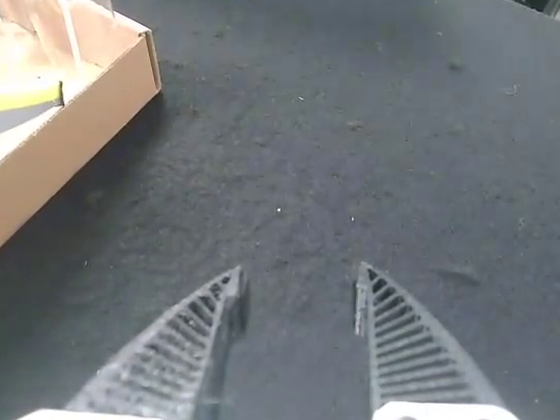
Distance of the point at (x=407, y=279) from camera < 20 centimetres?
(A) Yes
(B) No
B

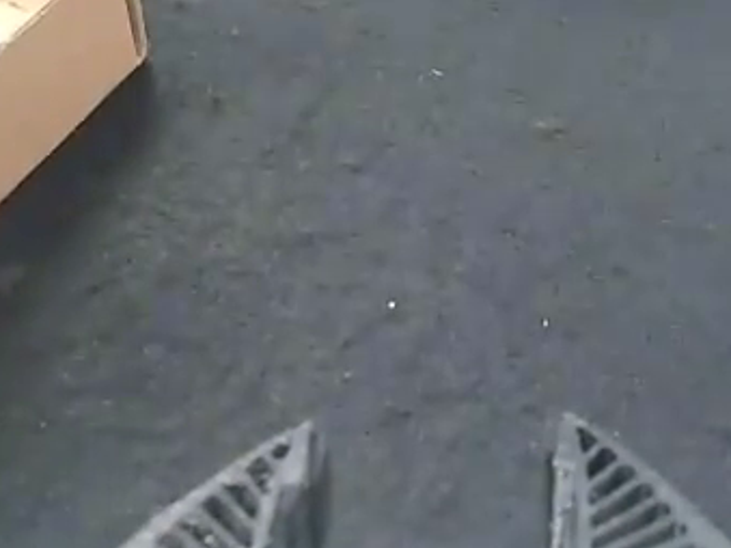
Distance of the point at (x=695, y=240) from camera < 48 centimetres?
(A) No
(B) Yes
B

